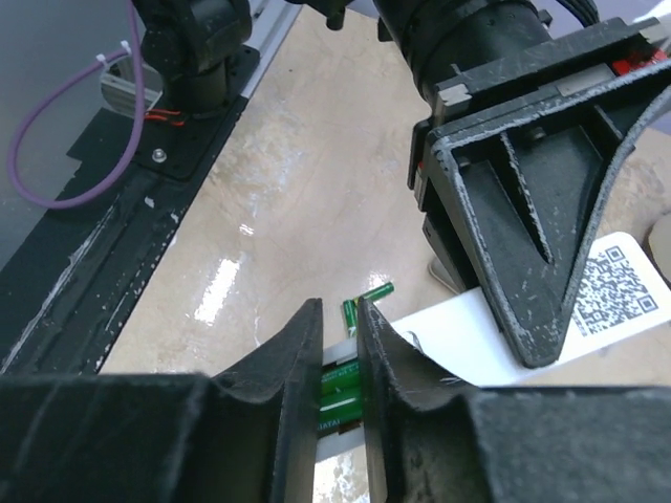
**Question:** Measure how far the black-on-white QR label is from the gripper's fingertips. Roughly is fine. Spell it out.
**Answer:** Four inches.

